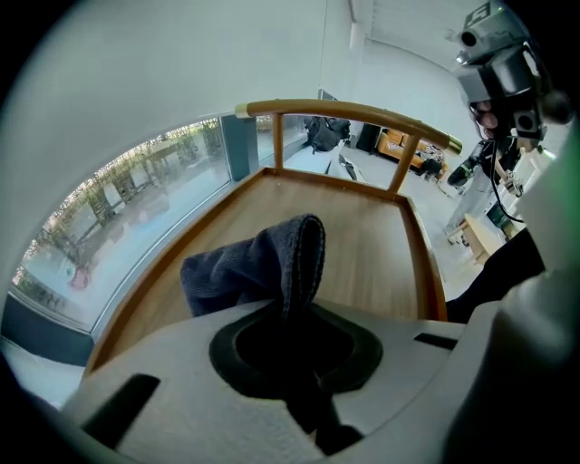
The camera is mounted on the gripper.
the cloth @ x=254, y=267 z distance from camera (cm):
9.0
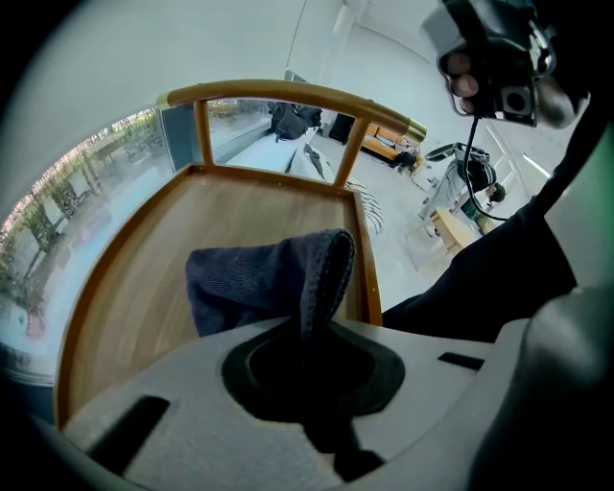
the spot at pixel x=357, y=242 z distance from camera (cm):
16.2
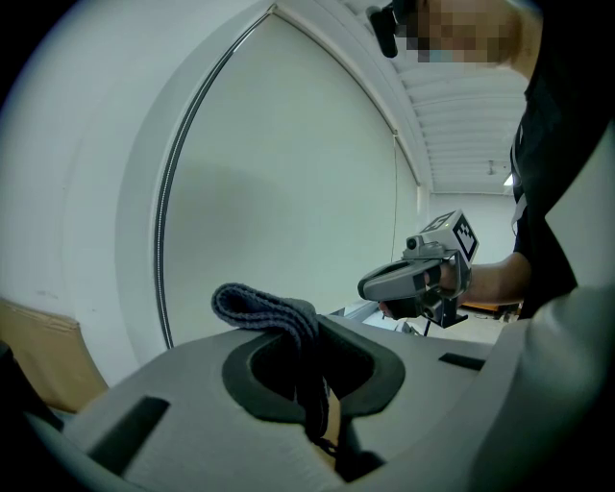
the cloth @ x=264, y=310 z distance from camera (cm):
8.2
